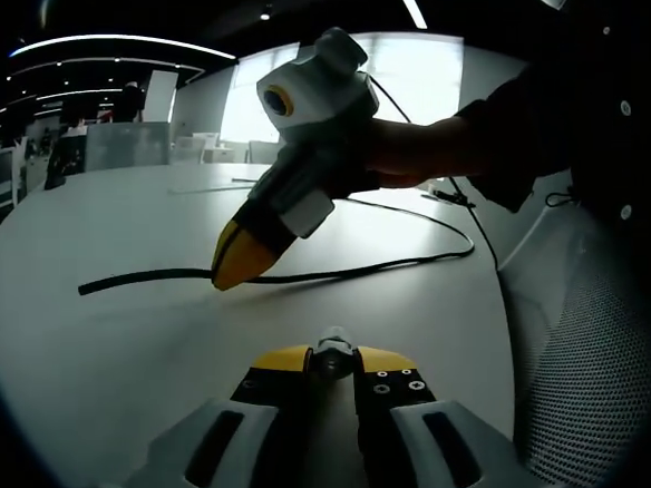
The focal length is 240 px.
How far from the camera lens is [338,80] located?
0.13 meters

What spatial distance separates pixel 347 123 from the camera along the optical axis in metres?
0.14

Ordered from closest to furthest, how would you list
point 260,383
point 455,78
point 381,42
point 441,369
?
point 260,383
point 441,369
point 455,78
point 381,42

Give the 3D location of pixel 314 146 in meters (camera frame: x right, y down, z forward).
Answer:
(-0.008, -0.070, 0.160)

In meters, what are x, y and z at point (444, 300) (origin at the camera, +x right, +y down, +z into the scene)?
(0.124, 0.059, 0.220)

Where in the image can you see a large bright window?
[417, 78]

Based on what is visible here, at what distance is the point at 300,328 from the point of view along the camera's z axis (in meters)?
0.15

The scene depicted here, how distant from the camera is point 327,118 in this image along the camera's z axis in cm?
13.4

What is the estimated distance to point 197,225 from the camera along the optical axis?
0.923 feet

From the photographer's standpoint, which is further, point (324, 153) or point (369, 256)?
point (369, 256)

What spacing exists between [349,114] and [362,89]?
0.073ft

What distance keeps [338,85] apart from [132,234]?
0.899 feet

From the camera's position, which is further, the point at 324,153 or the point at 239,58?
the point at 239,58

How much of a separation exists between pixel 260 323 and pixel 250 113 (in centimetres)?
455.8

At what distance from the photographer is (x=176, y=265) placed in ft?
0.61

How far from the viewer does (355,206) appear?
1.916 ft

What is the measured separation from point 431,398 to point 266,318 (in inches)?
4.80

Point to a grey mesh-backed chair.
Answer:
(579, 362)

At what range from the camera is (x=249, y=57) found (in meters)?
3.49
